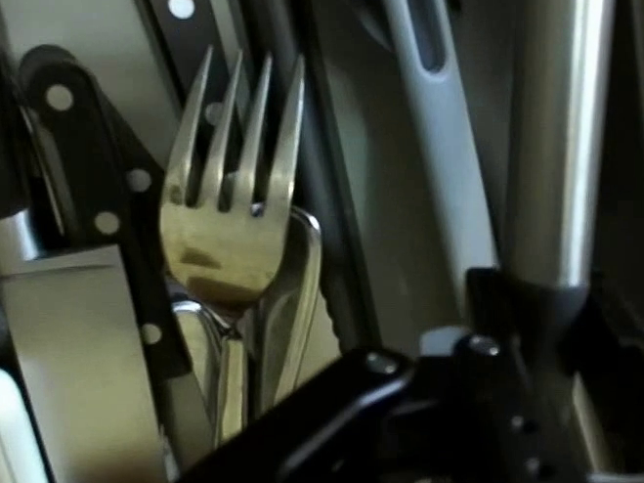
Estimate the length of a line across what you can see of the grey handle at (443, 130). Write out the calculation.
Physical size ≈ 1.7 cm
Endpoints: (418, 137), (471, 124)
Size in the image = √((471 - 418)² + (137 - 124)²) = 55 px
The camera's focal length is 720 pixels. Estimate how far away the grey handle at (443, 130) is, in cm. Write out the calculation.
Distance = focal length · physical size / size in the image = 720 · 1.7 / 55 = 22.3 cm
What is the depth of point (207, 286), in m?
0.225
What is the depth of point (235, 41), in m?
0.229
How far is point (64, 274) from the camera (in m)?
0.218
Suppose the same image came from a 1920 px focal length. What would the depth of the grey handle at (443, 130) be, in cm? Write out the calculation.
Distance = focal length · physical size / size in the image = 1920 · 1.7 / 55 = 59.3 cm
